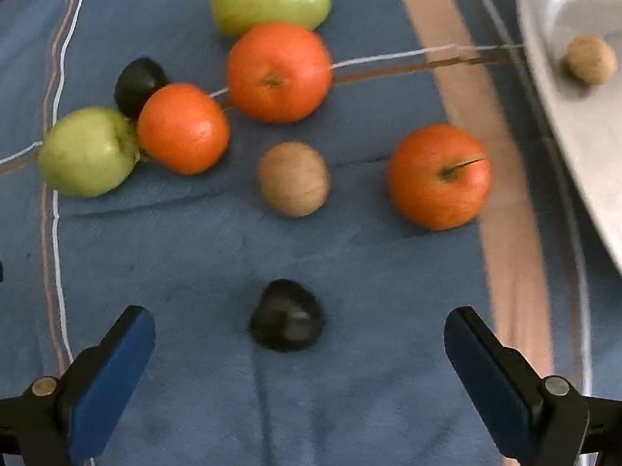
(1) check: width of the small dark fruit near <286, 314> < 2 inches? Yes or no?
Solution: Yes.
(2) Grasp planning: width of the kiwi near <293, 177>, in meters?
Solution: I'd say 0.025 meters.
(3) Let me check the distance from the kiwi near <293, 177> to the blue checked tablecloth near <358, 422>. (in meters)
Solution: Straight line: 0.096 meters.
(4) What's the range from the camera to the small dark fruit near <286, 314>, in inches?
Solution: It's 4.7 inches away.
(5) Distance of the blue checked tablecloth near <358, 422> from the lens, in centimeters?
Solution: Around 12.2 centimeters.
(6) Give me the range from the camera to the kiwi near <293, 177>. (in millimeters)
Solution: Approximately 124 millimeters.
